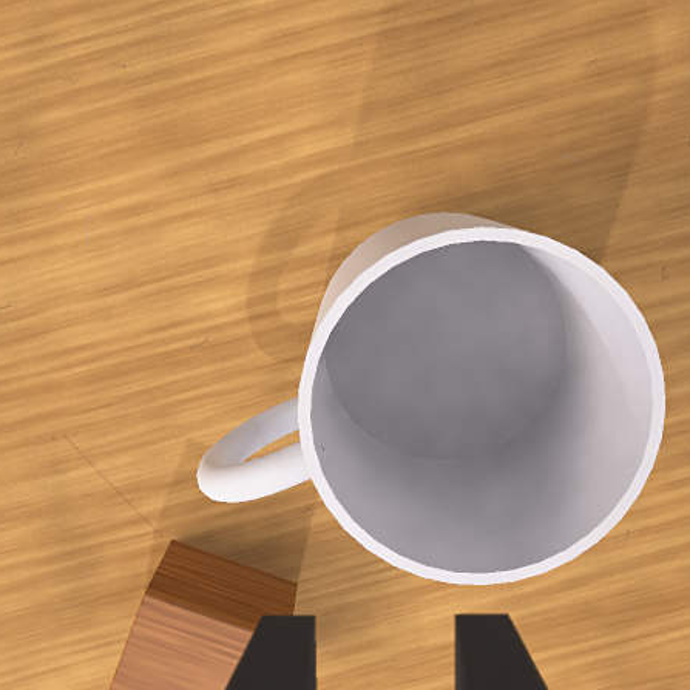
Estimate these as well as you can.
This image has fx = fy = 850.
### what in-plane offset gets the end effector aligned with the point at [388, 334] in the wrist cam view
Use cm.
0.2 cm to the right, 2.4 cm up

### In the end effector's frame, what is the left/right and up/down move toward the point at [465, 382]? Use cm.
2.8 cm to the right, 0.8 cm up

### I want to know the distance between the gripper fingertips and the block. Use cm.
15.4 cm

